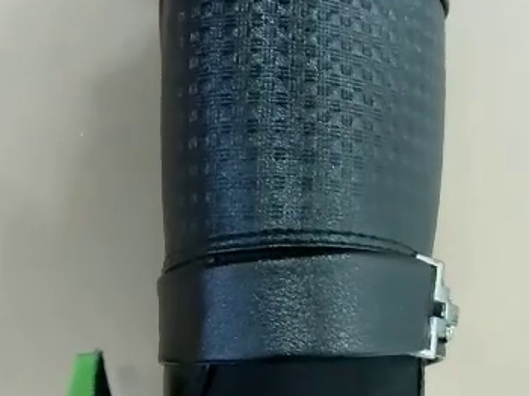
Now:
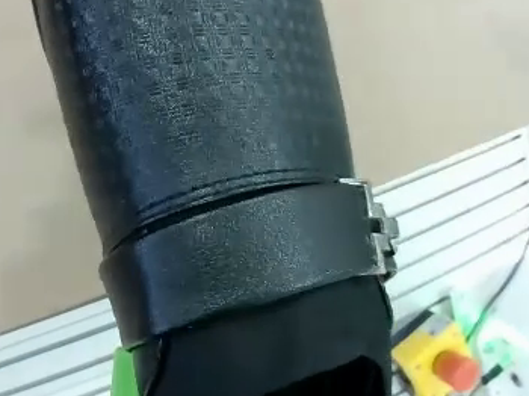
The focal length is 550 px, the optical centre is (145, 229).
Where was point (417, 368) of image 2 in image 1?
out of view
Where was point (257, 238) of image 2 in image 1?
moved
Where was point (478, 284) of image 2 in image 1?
out of view
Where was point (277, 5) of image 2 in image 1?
moved
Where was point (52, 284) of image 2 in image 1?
out of view
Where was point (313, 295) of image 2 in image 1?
on the gripper
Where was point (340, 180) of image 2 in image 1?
on the gripper
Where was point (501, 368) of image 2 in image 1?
out of view
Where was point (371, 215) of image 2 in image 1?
on the gripper
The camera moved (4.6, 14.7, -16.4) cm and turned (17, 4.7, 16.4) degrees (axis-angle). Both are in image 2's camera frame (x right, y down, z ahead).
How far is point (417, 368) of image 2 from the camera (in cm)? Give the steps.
Match in image 1: out of view, so can't triangulate
Estimated depth: about 52.2 cm
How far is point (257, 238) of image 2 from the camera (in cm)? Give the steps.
Match in image 1: it moved, so can't triangulate
Estimated depth: about 10.1 cm
